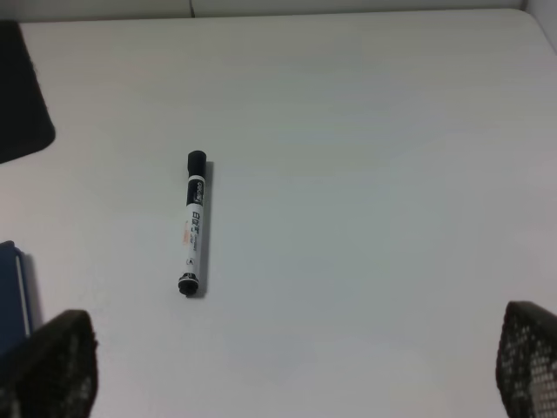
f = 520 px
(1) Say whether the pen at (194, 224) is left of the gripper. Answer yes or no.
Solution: Yes
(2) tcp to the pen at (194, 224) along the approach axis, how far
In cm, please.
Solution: 29.5 centimetres
